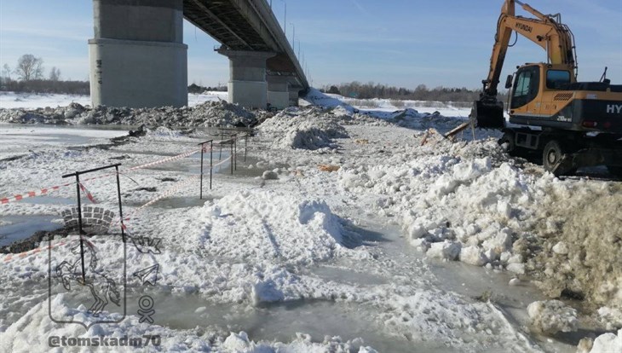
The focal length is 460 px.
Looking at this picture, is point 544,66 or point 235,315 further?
point 544,66

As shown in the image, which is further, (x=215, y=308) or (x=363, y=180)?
(x=363, y=180)

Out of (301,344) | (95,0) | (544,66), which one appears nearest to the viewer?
(301,344)

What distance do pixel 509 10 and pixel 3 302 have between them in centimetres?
1807

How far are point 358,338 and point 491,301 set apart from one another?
1.93 metres

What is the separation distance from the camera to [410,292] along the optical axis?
5.34m

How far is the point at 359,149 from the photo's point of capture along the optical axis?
789 inches

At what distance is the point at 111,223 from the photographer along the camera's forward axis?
740cm

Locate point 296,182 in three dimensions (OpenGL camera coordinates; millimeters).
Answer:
(-356, -162, -11594)

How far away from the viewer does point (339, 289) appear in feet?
17.6

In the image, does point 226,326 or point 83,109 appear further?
point 83,109

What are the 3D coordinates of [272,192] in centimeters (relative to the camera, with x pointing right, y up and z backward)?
(-69, -28, -812)

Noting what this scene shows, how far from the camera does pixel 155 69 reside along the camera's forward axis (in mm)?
31109

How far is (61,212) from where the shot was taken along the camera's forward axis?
8.04 metres

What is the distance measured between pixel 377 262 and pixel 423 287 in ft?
3.02

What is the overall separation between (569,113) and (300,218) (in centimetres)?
809

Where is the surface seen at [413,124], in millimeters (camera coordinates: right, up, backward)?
(8979, 4583, -40094)

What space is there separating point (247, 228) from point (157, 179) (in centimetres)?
527

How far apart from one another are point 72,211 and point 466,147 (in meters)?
11.5

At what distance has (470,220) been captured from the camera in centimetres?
732

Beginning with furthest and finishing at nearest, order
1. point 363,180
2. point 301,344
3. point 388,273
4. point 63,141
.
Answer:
point 63,141 > point 363,180 > point 388,273 > point 301,344

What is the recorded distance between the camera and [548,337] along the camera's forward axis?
4.46 metres

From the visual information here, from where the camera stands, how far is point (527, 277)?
233 inches
